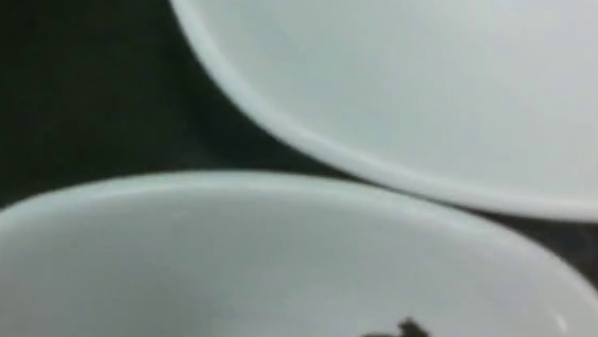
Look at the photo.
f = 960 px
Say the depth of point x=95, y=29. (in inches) 6.8
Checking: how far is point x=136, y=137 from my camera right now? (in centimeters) 17.3
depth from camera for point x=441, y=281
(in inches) 5.9
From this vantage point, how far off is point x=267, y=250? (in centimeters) 15.4
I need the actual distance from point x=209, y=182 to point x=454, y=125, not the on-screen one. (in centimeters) 4.4
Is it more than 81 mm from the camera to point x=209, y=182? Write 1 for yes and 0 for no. 1
